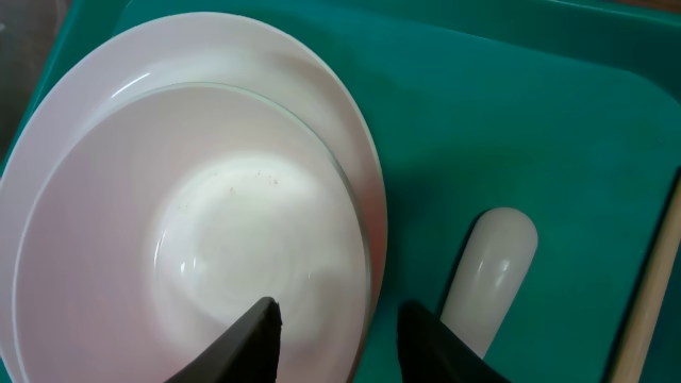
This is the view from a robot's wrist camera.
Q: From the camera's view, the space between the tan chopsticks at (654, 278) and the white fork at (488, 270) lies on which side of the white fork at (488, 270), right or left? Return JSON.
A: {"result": "right"}
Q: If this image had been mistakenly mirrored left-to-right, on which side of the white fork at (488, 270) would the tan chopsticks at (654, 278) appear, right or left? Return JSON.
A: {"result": "left"}
